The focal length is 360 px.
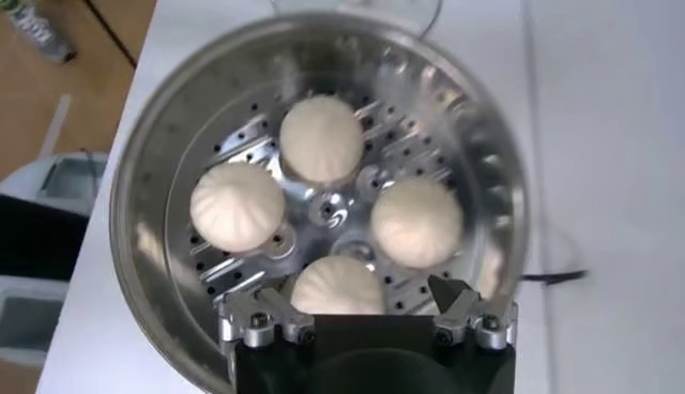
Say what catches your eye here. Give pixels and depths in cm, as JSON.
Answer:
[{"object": "steamer", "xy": [162, 162], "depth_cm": 28.9}, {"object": "baozi", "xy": [337, 282], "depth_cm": 26.9}]

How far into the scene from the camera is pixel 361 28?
0.985ft

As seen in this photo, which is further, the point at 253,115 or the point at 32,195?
the point at 32,195

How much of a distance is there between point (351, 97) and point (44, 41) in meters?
1.533

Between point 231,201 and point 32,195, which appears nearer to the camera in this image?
point 231,201

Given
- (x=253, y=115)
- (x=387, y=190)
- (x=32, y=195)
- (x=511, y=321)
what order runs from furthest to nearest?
(x=32, y=195), (x=253, y=115), (x=387, y=190), (x=511, y=321)

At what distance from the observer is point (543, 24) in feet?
1.869

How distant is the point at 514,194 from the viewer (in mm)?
254

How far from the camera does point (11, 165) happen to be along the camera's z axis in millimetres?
1243

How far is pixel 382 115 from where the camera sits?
346 millimetres

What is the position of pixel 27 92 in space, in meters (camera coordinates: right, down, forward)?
(-1.201, -0.408, 1.326)

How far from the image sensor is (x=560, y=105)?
52.9 centimetres

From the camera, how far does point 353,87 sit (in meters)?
0.351

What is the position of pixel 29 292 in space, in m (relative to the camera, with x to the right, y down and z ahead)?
(-0.807, 0.233, 0.896)

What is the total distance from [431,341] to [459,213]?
0.548 ft

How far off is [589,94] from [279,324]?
598mm

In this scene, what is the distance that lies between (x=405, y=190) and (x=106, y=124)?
140.9cm

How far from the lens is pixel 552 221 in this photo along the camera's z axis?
48.1 cm
